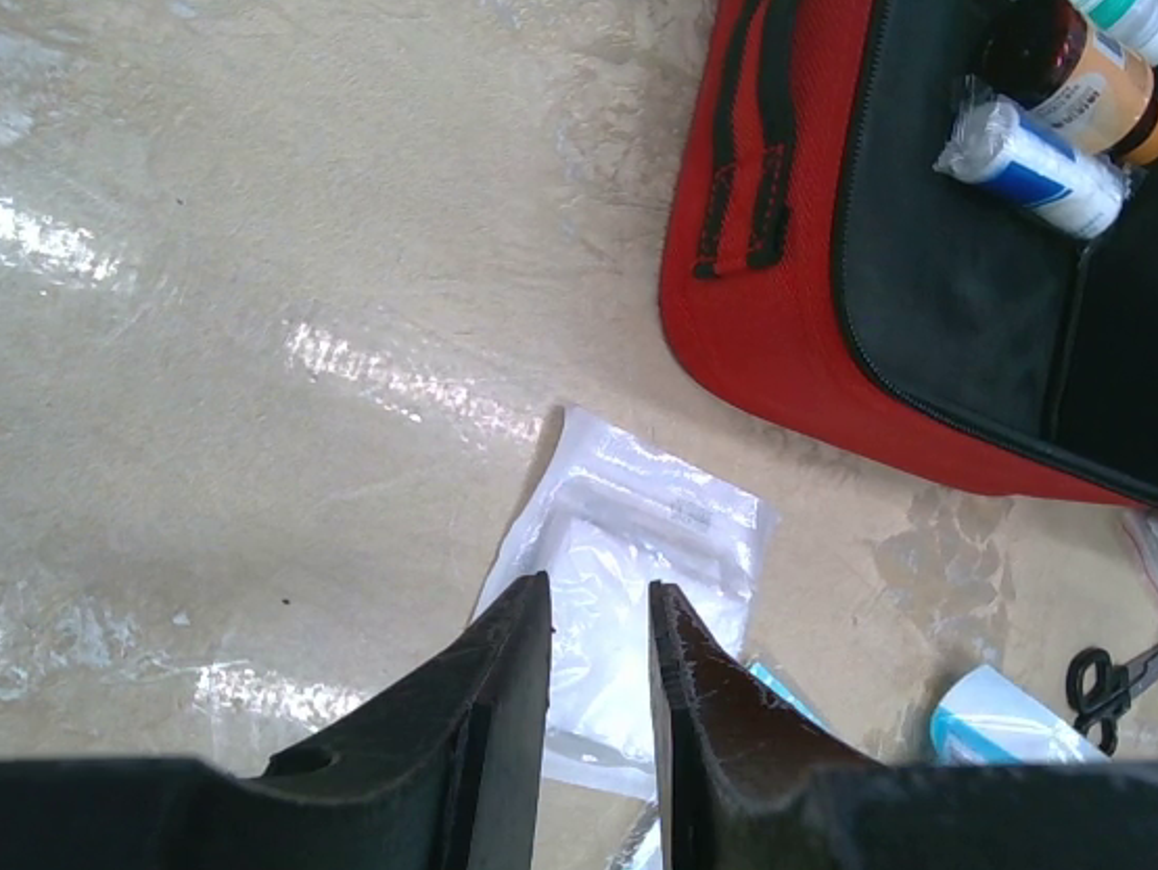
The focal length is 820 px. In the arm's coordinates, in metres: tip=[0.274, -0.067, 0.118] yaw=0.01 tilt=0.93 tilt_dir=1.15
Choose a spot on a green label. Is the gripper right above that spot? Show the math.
Green label: at (1110, 11)
Where the gripper would land: (430, 530)
Error right in the picture ≈ 0.264 m
Error up in the picture ≈ 0.202 m
Picture right, in the arm's axes = (cos(yaw), sin(yaw)) = (cos(0.01), sin(0.01)) = (1.000, 0.010)
Picture up, in the arm's axes = (-sin(yaw), cos(yaw)) = (-0.010, 1.000)
Move = error right * picture right + error up * picture up = 0.264 * (1.000, 0.010) + 0.202 * (-0.010, 1.000) = (0.262, 0.205) m
New position = tip + move = (0.274, -0.067) + (0.262, 0.205) = (0.536, 0.138) m
Length of the move = sqrt(0.262^2 + 0.205^2) = 0.333 m
Lined up (within 0.02 m)? 0.333 >= 0.02, so no
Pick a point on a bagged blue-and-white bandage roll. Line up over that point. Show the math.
Bagged blue-and-white bandage roll: at (998, 151)
Where the gripper would land: (430, 530)
Error right in the picture ≈ 0.205 m
Error up in the picture ≈ 0.137 m
Picture right, in the arm's axes = (cos(yaw), sin(yaw)) = (cos(0.01), sin(0.01)) = (1.000, 0.010)
Picture up, in the arm's axes = (-sin(yaw), cos(yaw)) = (-0.010, 1.000)
Move = error right * picture right + error up * picture up = 0.205 * (1.000, 0.010) + 0.137 * (-0.010, 1.000) = (0.204, 0.139) m
New position = tip + move = (0.274, -0.067) + (0.204, 0.139) = (0.478, 0.072) m
Length of the move = sqrt(0.204^2 + 0.139^2) = 0.247 m
Lined up before moving (within 0.02 m)? 0.247 >= 0.02, so no
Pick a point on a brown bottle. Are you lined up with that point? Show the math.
Brown bottle: at (1085, 84)
Where the gripper would land: (430, 530)
Error right in the picture ≈ 0.240 m
Error up in the picture ≈ 0.166 m
Picture right, in the arm's axes = (cos(yaw), sin(yaw)) = (cos(0.01), sin(0.01)) = (1.000, 0.010)
Picture up, in the arm's axes = (-sin(yaw), cos(yaw)) = (-0.010, 1.000)
Move = error right * picture right + error up * picture up = 0.240 * (1.000, 0.010) + 0.166 * (-0.010, 1.000) = (0.238, 0.168) m
New position = tip + move = (0.274, -0.067) + (0.238, 0.168) = (0.512, 0.101) m
Length of the move = sqrt(0.238^2 + 0.168^2) = 0.291 m
Lined up (within 0.02 m)? 0.291 >= 0.02, so no
